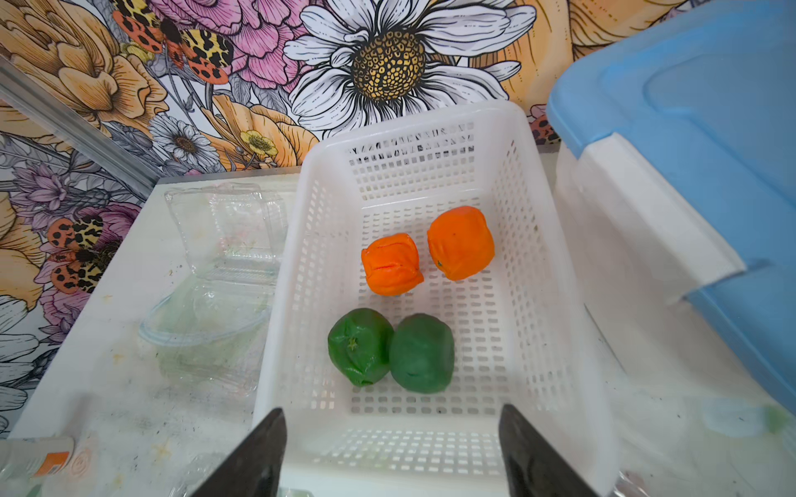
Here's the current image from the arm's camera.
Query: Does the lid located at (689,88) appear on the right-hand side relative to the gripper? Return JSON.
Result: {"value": true}
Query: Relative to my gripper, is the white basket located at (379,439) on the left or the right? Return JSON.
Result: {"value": "left"}
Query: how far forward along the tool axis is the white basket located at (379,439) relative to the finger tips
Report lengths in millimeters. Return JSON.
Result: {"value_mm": 103}
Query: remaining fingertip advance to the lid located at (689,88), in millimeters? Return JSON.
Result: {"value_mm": 141}
